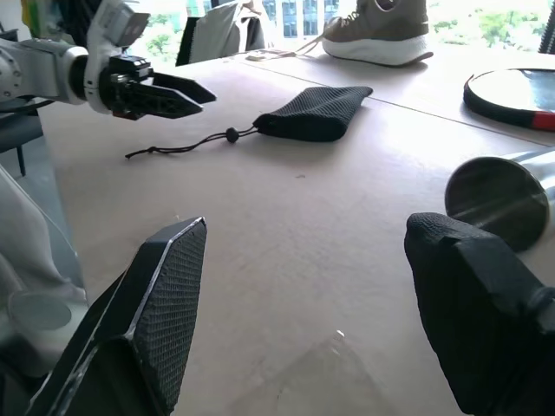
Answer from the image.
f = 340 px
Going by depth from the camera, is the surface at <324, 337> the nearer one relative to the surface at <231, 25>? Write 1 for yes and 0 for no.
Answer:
1
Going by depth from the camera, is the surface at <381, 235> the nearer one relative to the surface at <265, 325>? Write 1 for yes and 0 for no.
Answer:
0
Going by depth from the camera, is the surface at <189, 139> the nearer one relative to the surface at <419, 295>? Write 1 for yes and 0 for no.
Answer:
0
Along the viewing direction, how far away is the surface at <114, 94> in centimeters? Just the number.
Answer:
35.6
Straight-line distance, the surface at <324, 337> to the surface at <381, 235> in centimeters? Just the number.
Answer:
9.7
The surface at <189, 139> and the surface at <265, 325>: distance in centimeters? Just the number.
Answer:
29.8
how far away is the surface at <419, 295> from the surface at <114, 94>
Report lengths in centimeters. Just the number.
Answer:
36.4
